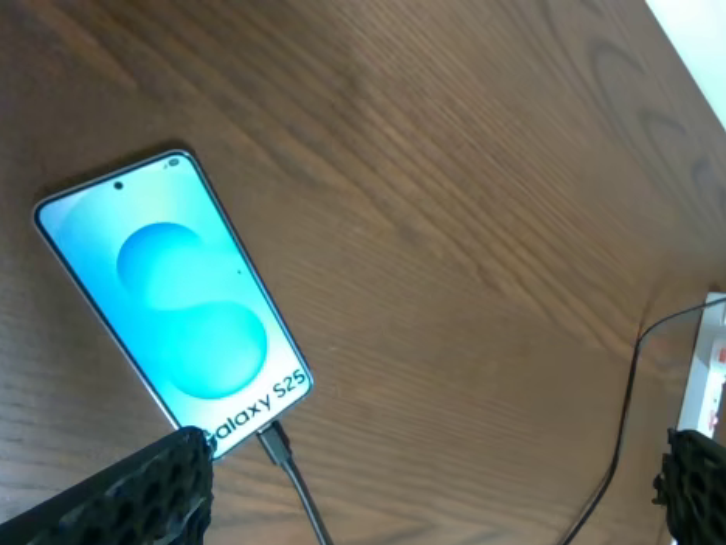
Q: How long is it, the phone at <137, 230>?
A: Best guess, 14.3 centimeters.
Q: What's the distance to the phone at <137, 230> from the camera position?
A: Roughly 22.7 centimeters from the viewpoint.
